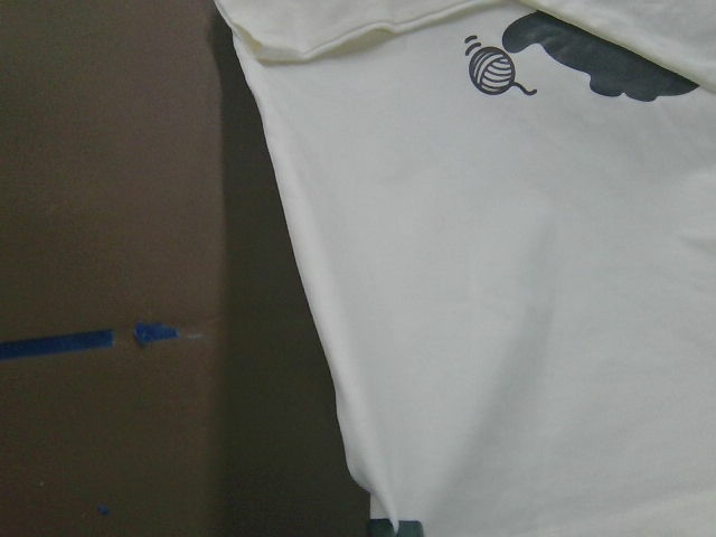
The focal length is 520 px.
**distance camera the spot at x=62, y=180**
The spot at x=62, y=180 sits 0.302 meters from the camera.

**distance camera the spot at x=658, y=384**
The spot at x=658, y=384 sits 0.328 meters from the camera.

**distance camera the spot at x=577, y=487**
The spot at x=577, y=487 sits 0.303 meters from the camera.

